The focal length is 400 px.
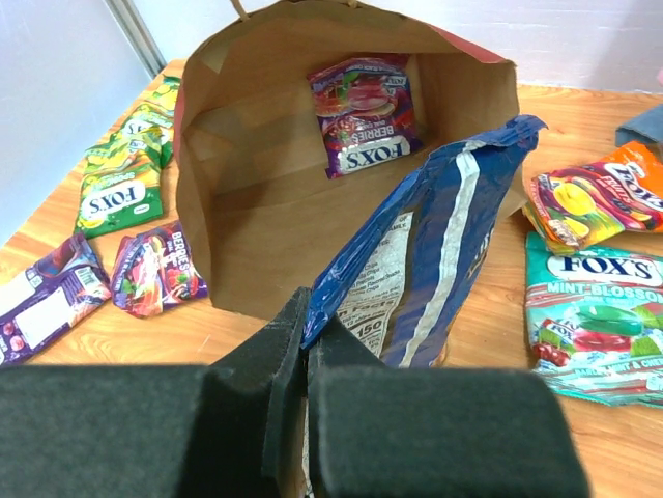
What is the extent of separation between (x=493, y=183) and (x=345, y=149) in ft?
1.237

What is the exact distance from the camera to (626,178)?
431mm

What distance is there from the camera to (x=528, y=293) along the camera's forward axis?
39.9 cm

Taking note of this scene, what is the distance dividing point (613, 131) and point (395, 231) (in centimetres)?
52.2

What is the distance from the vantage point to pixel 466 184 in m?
0.148

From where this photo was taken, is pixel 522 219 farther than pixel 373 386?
Yes

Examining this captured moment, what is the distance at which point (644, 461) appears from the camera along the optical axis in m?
0.315

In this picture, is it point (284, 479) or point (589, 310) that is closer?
point (284, 479)

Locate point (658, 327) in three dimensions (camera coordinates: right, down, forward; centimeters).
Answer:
(28.2, 6.9, 34.1)

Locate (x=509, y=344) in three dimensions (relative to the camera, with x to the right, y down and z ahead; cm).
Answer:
(17.3, 9.4, 38.4)

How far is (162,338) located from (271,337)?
408mm

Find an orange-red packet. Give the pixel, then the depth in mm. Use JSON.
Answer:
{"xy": [601, 197], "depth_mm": 402}

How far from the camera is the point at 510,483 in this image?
2.8 centimetres

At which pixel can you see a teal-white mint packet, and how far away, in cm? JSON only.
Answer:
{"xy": [596, 311], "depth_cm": 36.3}

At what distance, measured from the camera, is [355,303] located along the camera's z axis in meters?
0.131

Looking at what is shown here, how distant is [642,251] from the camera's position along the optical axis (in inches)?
16.11

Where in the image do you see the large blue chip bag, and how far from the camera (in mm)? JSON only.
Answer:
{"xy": [435, 249], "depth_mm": 151}

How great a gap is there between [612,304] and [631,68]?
1.129ft

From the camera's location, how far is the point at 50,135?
66.4cm

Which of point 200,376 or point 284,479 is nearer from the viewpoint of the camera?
point 200,376
